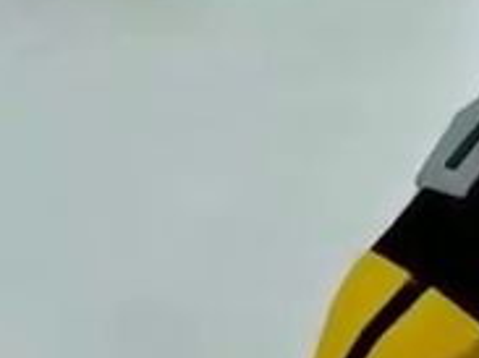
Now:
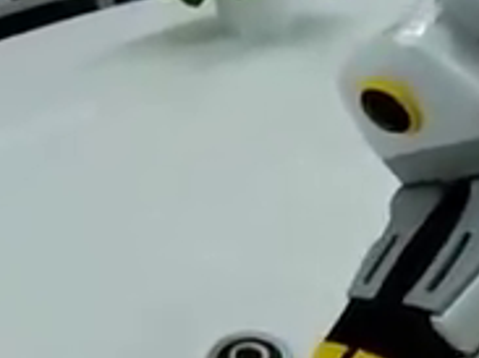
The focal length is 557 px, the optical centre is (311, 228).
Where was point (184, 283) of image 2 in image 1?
[158, 295]
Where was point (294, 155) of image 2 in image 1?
[311, 83]
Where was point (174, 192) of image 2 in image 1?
[142, 141]
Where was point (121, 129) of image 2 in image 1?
[77, 61]
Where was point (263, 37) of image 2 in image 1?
out of view
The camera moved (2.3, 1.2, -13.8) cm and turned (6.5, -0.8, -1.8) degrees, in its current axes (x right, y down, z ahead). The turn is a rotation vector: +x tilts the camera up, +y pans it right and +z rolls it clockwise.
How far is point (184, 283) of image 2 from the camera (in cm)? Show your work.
Match in image 1: (158, 295)
Lens distortion: too large to triangulate
Depth by eye ≈ 33.8 cm
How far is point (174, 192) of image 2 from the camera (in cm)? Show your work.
Match in image 1: (142, 141)
Lens distortion: too large to triangulate
Depth by eye ≈ 43.6 cm
